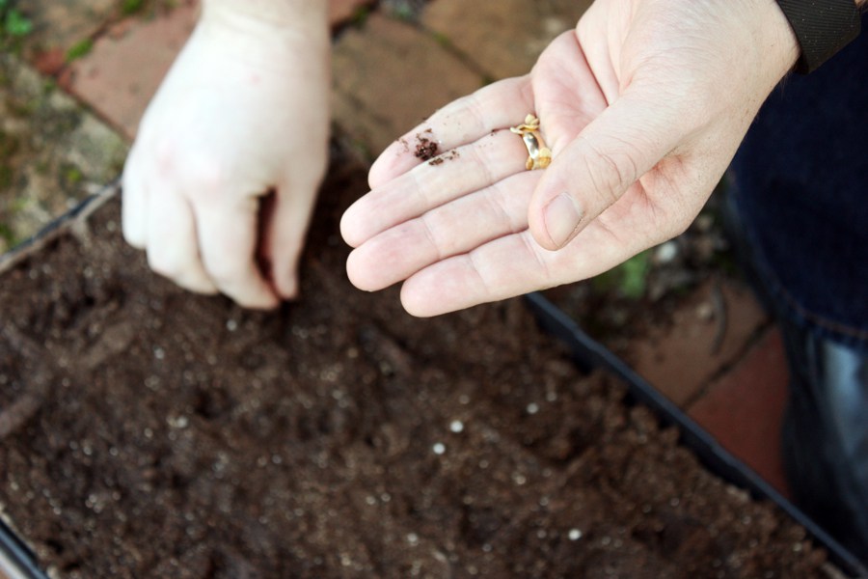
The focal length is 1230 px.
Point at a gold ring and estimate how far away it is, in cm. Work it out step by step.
Location: (533, 143)
Endpoints: (525, 117), (542, 168)
Size in the image = √((542 - 525)² + (168 - 117)²) = 54 px
Actual size ≈ 2.0 cm
Distance = focal length × actual size / size in the image = 1230 × 2.0 / 54 = 45.6 cm
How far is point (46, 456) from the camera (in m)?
0.486
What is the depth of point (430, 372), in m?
0.515
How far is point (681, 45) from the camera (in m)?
0.413
